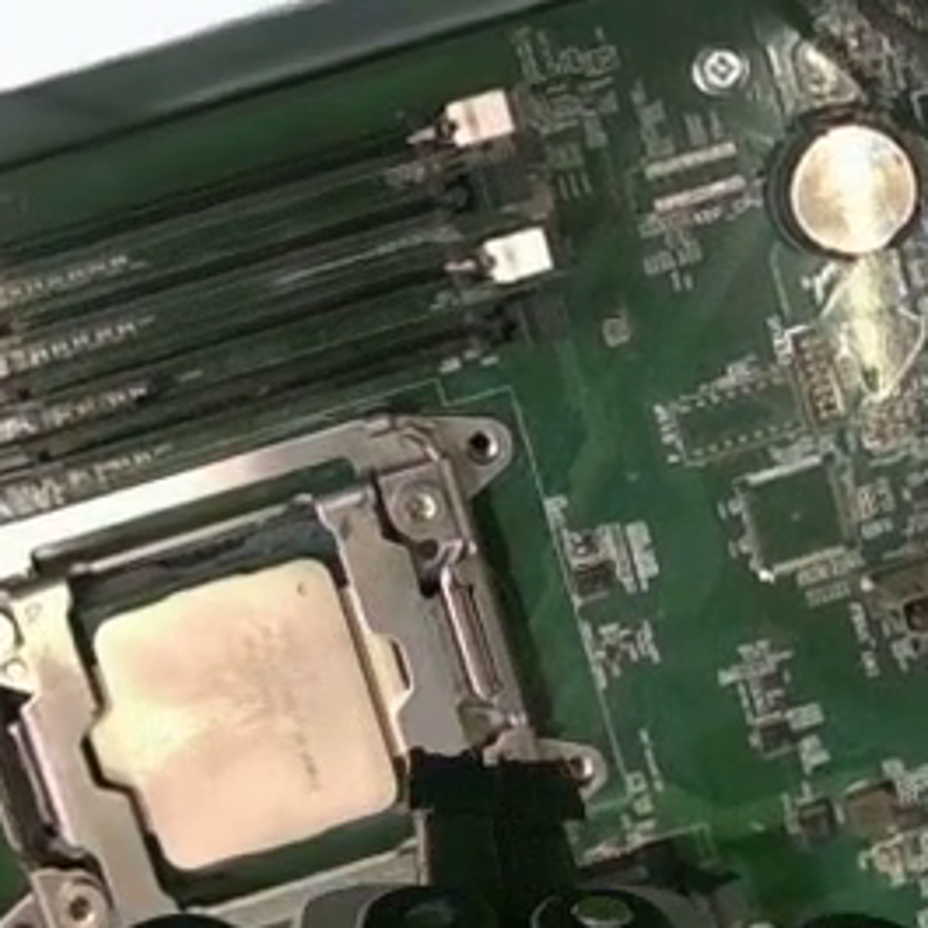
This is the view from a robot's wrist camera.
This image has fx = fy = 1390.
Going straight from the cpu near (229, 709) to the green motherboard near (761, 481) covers 9.3 centimeters.
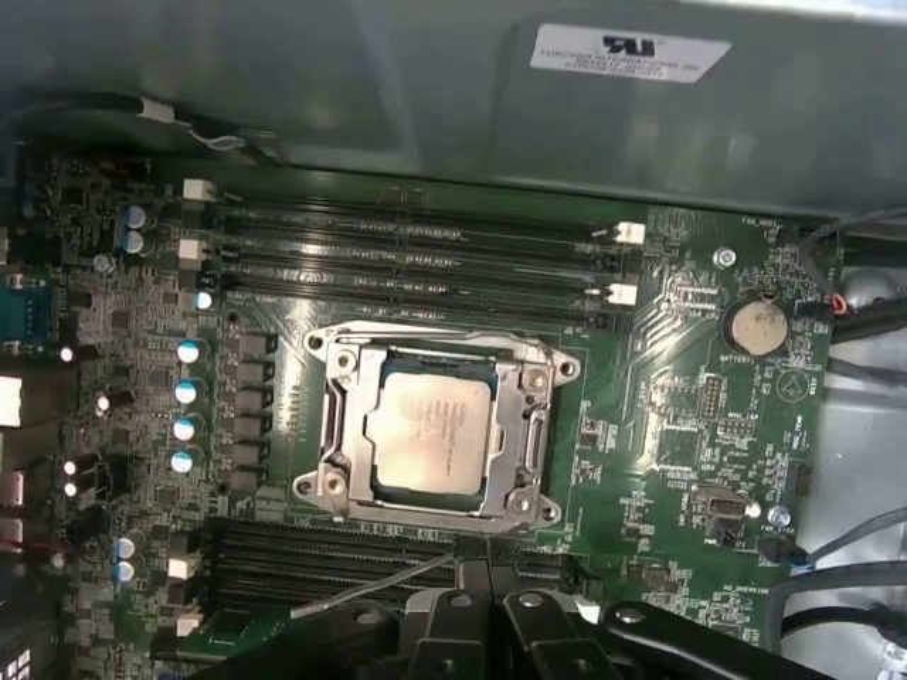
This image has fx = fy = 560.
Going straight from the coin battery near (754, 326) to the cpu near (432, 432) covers 12.3 centimeters.
